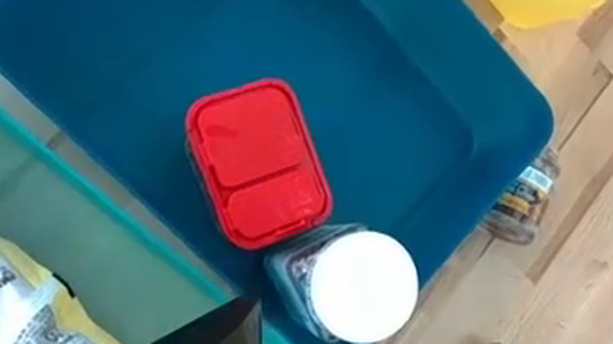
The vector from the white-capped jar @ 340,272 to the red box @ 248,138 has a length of sixty-nine millimetres.
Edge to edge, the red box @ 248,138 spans forty-seven millimetres.
